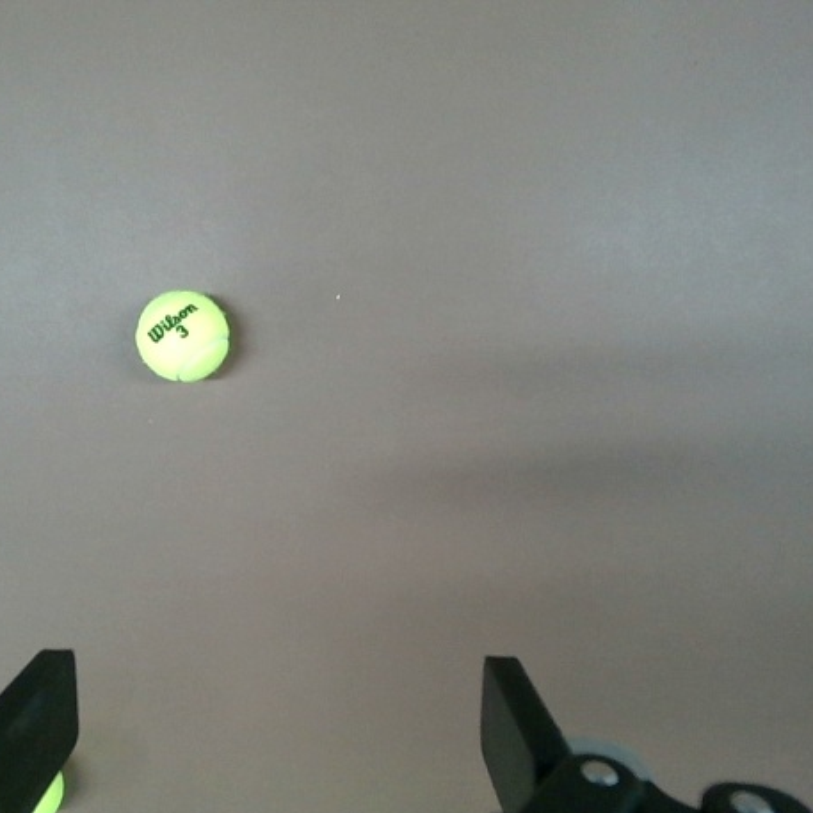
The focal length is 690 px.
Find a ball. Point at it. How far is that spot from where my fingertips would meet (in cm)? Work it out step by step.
Where the fingertips would meet: pixel (280, 695), depth: about 16.4 cm
Ball: pixel (182, 330), depth: about 49.4 cm
Ahead = object depth - fingertip depth = 49.4 - 16.4 = 33.0 cm
Right of the fingertips: about -9.1 cm
Down from the fingertips: about -13.7 cm
Distance = sqrt(ahead^2 + right^2 + down^2) = sqrt(33.0^2 + (-9.1)^2 + (-13.7)^2) = 36.9 cm
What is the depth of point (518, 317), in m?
0.555
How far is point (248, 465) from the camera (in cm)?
57.4
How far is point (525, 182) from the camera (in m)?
0.537
